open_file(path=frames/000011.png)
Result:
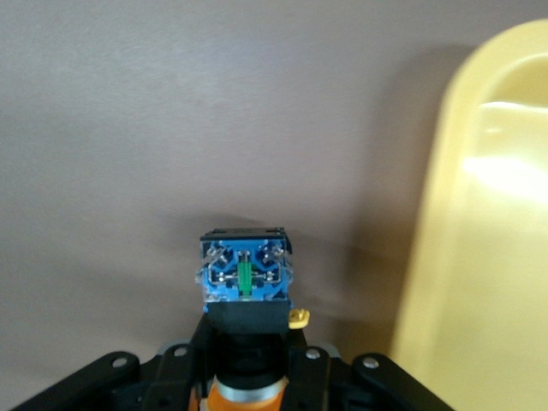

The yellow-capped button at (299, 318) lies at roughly 5.7 in from the camera.
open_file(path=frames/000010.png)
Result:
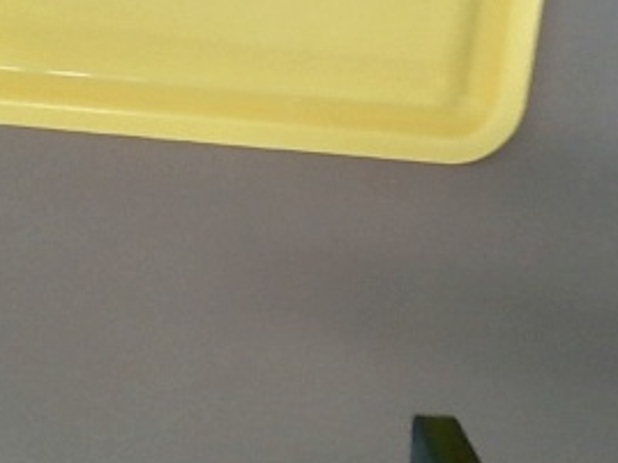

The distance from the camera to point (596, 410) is 22.9 in.
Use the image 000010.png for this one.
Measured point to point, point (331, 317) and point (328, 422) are 2.8 in apart.
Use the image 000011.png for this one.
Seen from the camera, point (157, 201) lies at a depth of 6.6 in.
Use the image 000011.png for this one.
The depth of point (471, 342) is 7.0 in.
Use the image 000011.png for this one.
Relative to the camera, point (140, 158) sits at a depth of 6.5 in.
